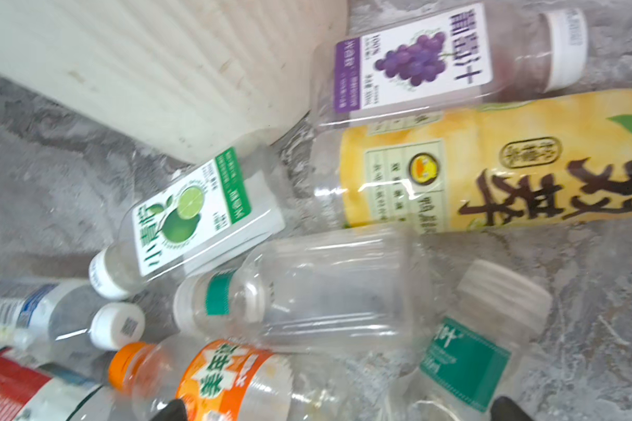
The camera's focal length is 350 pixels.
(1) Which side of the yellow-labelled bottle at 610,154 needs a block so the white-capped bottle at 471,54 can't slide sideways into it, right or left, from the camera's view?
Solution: Left
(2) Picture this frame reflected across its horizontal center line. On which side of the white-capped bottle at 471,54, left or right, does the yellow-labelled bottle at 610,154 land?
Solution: Right
